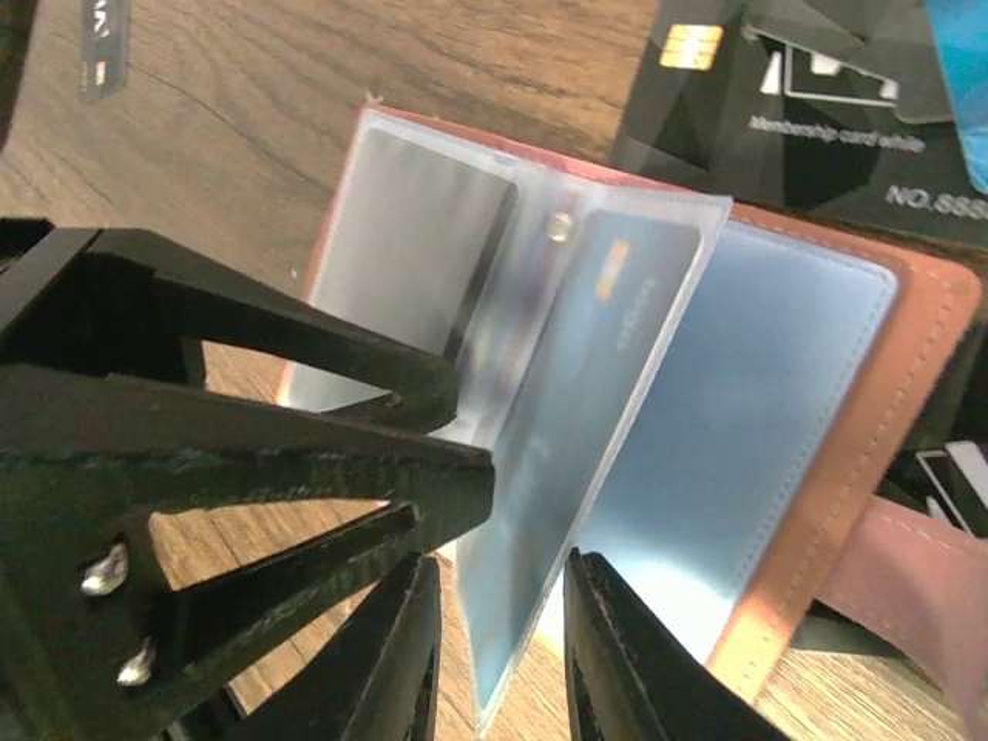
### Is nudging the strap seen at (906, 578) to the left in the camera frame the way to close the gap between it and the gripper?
Yes.

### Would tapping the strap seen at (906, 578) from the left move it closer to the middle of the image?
No.

